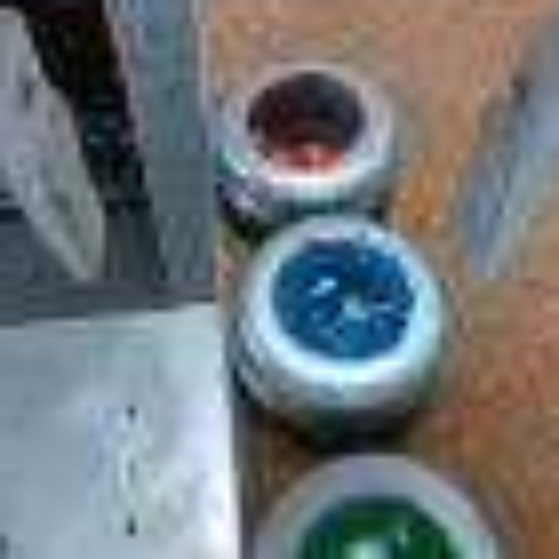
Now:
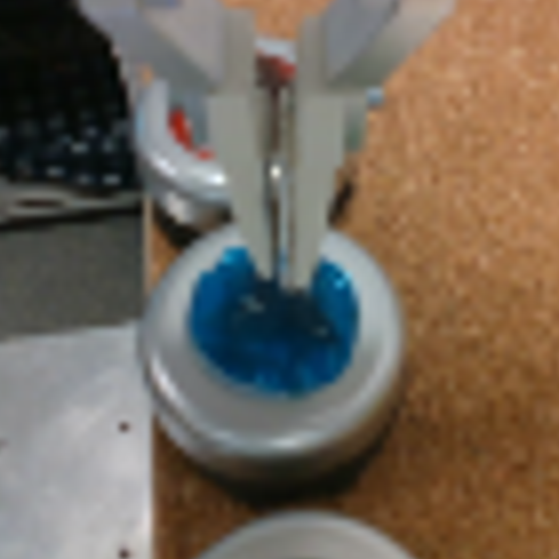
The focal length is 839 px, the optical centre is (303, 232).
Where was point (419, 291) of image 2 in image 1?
[450, 281]
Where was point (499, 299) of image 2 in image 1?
[517, 290]
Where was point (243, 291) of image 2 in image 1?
[319, 276]
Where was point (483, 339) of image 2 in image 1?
[504, 323]
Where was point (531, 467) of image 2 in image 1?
[544, 427]
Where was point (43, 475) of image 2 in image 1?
[56, 451]
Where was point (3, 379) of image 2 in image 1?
[17, 361]
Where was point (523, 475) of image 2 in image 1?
[538, 434]
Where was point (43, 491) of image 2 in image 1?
[56, 466]
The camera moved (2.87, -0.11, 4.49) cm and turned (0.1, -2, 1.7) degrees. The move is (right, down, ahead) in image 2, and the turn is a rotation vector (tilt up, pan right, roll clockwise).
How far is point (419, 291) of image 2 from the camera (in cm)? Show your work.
Same point in image 1: (450, 281)
Lens distortion: small
With the camera's turn undone = (450, 281) rotated by (-0.1, 2, -1.7) degrees = (482, 278)
Shift in x = 482 - 419 = 63 px
Pixels from centre = 482 - 303 = 179 px
Depth = (focal length * move right - pixels from centre * move ahead) / shift = (839 * 2.87 - 179 * 4.49) / 63 = (2407.93 - 803.71) / 63 = 1604.22 / 63 = 25.5 cm
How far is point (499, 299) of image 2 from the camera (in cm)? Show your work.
Same point in image 1: (517, 290)
Lens distortion: small
With the camera's turn undone = (517, 290) rotated by (-0.1, 2, -1.7) degrees = (550, 285)
Shift in x = 550 - 499 = 51 px
Pixels from centre = 550 - 303 = 247 px
Depth = (focal length * move right - pixels from centre * move ahead) / shift = (839 * 2.87 - 247 * 4.49) / 51 = (2407.93 - 1109.03) / 51 = 1298.9 / 51 = 25.5 cm
